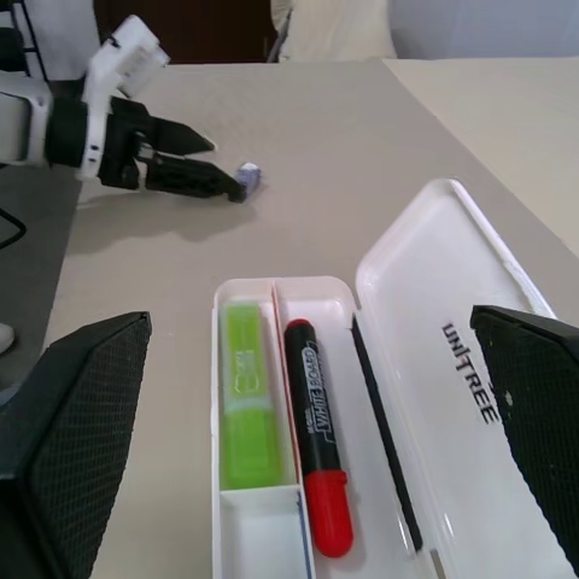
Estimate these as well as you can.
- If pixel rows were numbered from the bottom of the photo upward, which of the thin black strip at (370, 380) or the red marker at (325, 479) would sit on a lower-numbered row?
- the red marker
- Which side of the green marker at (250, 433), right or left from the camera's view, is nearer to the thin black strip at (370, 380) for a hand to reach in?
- right
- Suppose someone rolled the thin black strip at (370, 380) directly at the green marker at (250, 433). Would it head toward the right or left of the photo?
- left
